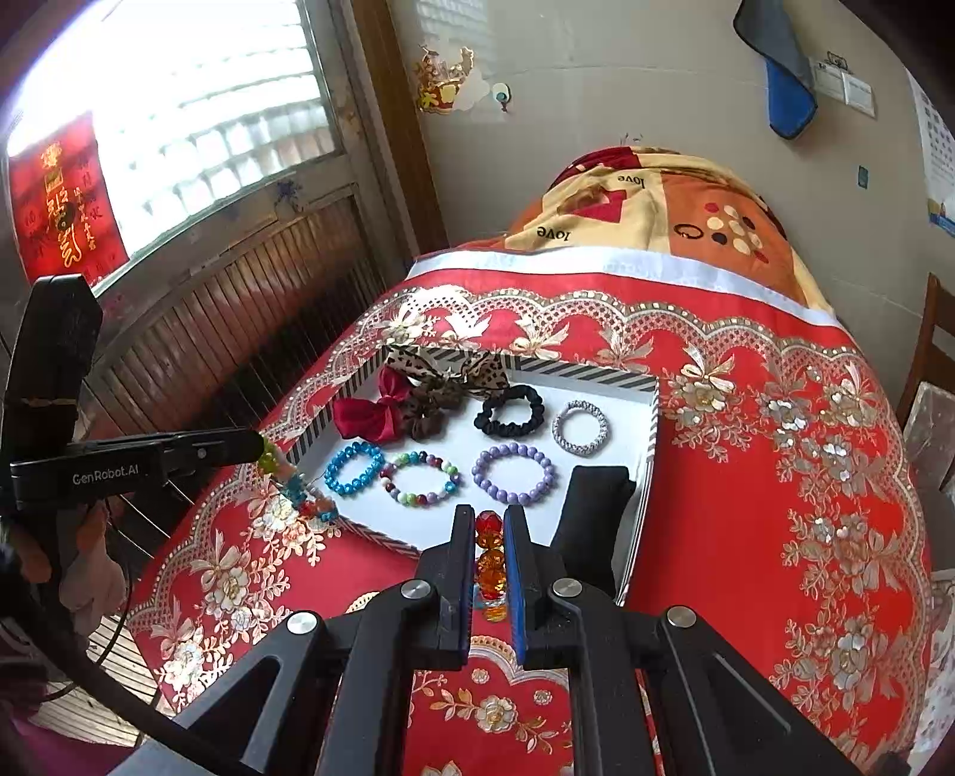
Measure the striped tray at [628, 397] to the red patterned cloth at [783, 518], straight line. Answer in a sentence.
Taking depth into account, the striped tray at [628, 397] and the red patterned cloth at [783, 518] are 199mm apart.

Is the black scrunchie at [518, 391] nearer to the camera than the red patterned cloth at [783, 518], or the other way round? Answer in a sentence.
Comparing how far the red patterned cloth at [783, 518] and the black scrunchie at [518, 391] are from the camera, the nearer is the red patterned cloth.

Does the black scrunchie at [518, 391] measure less than 50mm from side to side?
Nope.

